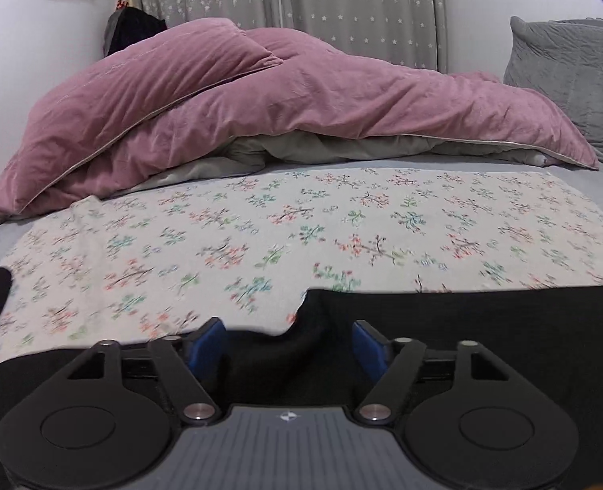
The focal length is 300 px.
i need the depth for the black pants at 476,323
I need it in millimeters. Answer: 192 mm
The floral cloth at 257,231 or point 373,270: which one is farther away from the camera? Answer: The floral cloth at 257,231
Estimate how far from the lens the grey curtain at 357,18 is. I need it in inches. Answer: 66 in
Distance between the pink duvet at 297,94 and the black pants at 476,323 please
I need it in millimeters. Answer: 456 mm
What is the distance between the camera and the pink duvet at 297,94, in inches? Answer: 19 in
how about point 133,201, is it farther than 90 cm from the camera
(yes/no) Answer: No
